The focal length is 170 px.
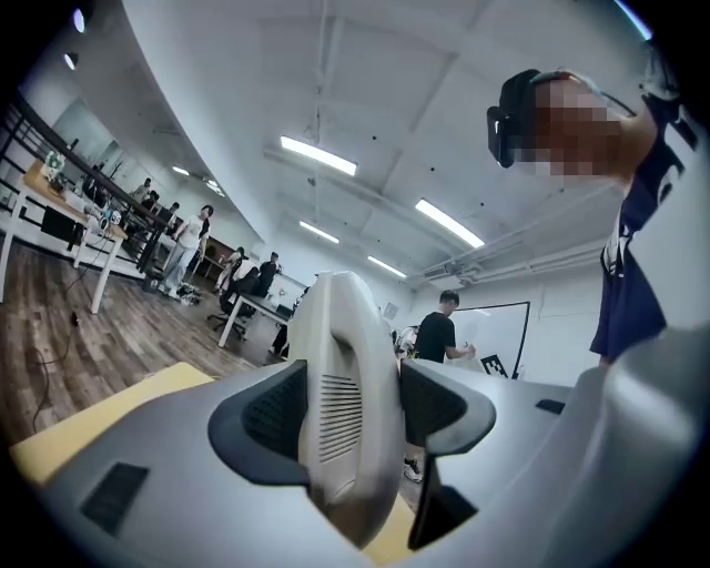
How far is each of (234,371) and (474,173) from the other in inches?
170.40

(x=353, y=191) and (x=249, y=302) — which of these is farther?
(x=353, y=191)

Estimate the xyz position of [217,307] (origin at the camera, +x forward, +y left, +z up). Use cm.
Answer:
(313.4, 309.3, -63.1)

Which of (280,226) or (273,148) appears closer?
(273,148)

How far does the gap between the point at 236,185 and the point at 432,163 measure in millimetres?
4053

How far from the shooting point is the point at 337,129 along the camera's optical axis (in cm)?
236.2

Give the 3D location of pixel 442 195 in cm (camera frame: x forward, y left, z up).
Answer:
(282.2, -168.0, 163.1)

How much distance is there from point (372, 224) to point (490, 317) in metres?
3.709

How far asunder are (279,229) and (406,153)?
499.7 cm

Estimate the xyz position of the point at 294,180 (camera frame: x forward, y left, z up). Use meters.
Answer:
(3.938, 1.615, 2.668)

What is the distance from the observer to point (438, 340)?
1.405 metres

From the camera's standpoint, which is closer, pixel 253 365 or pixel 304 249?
pixel 253 365

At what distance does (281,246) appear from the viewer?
5680 mm

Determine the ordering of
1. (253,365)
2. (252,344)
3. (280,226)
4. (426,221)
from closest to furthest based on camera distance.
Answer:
(253,365)
(252,344)
(426,221)
(280,226)

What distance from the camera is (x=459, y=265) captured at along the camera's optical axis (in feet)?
12.296

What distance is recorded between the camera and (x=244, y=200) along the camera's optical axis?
140.52 inches

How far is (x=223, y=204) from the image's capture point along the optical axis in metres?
5.300

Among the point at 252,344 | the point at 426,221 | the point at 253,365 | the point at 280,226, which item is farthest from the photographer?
the point at 280,226

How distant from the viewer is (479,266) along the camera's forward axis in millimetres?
3164

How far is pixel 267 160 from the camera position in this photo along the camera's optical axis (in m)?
3.318

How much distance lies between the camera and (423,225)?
11.717 ft

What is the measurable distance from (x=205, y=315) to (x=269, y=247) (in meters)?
3.745

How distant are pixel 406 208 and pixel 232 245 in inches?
238.39
